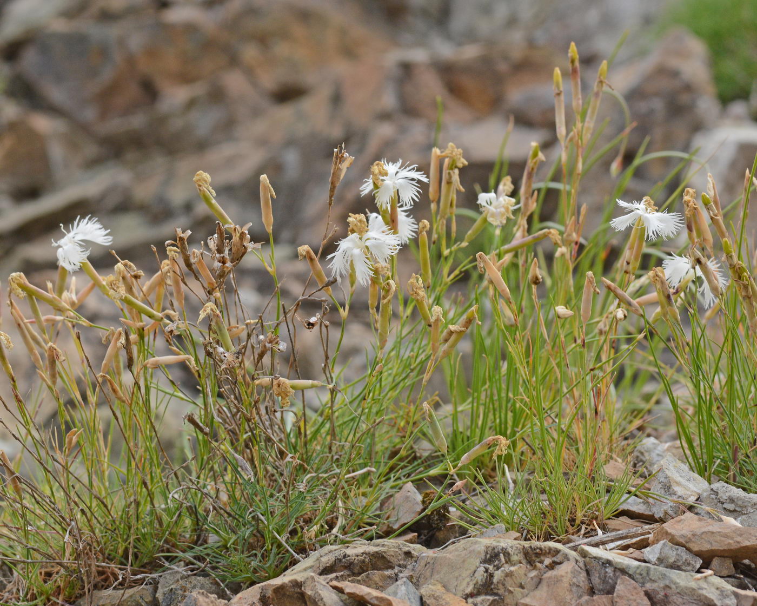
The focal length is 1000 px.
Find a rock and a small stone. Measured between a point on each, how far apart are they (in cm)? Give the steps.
Rock: pixel (668, 97), depth ≈ 104.9 cm
Small stone: pixel (671, 557), depth ≈ 34.5 cm
Offset across the image ≈ 36.4 cm
Depth offset = 104.9 - 34.5 = 70.4 cm
Straight-line distance = √(offset across the image² + depth offset²) = √(36.4² + 70.4²) = 79.3 cm
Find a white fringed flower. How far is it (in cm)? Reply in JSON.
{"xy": [649, 219], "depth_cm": 36.1}
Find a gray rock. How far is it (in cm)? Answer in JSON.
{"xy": [675, 487], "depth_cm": 38.3}
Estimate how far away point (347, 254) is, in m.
0.362
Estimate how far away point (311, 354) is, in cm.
87.0
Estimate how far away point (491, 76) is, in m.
1.387
